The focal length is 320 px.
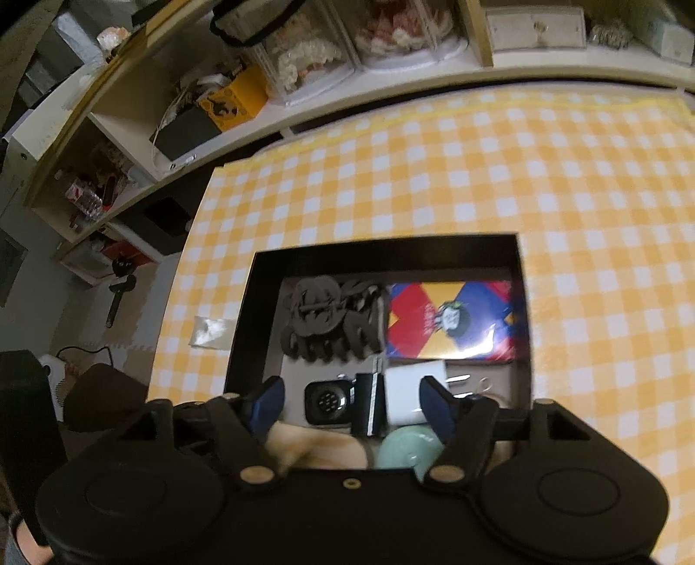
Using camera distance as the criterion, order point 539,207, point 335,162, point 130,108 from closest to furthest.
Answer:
point 539,207
point 335,162
point 130,108

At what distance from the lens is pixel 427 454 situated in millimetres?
198

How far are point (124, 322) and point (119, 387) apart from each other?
1.313 feet

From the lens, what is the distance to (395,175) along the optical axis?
31.1 centimetres

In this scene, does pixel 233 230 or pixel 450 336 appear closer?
pixel 450 336

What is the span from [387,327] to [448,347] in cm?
4.9

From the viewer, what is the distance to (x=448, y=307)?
228mm

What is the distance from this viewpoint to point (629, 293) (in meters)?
0.193

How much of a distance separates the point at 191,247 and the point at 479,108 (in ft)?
1.262

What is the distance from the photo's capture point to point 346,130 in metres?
0.365

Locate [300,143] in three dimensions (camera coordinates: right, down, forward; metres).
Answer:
(-0.072, -0.212, 0.390)

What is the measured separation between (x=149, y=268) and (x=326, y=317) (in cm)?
99.6

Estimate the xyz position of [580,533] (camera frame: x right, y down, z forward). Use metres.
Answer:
(0.036, 0.037, 0.032)

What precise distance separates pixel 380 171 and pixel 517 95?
0.640 feet

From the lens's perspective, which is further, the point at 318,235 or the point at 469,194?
the point at 318,235

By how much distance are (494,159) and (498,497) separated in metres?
0.307

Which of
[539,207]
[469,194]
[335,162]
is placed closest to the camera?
[539,207]

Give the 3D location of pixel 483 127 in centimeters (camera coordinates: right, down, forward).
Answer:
(13.7, -18.6, 28.7)

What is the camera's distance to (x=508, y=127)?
275mm

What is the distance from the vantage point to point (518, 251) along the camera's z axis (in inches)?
7.04

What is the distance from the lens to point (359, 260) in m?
0.243

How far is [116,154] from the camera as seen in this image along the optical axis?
2.116 ft

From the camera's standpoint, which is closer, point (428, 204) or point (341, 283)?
point (341, 283)
